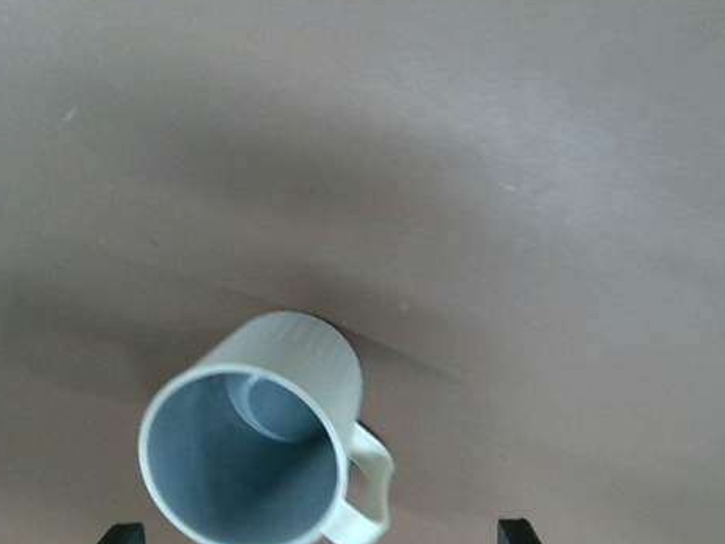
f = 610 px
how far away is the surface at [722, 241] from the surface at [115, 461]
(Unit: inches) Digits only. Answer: 13.2
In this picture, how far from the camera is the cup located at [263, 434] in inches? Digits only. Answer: 12.7
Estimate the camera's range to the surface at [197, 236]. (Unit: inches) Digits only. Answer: 12.2
